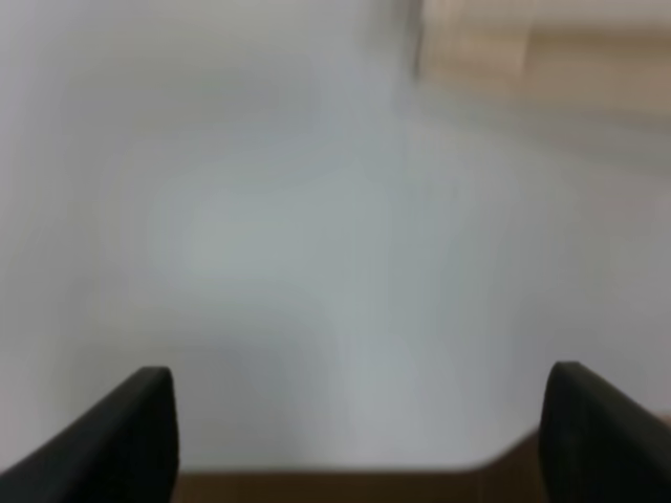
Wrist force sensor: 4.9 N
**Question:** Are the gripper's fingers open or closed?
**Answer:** Open

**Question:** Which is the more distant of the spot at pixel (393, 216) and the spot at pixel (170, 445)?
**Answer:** The spot at pixel (393, 216) is more distant.

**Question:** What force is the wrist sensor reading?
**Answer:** 4.9 N

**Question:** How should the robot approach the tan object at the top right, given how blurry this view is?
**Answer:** Slowly, after getting a clearer view.

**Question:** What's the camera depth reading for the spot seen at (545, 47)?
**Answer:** Roughly 33.0 cm from the viewpoint.

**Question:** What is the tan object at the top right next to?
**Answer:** The tan object is next to a pale grey, slightly shiny surface.

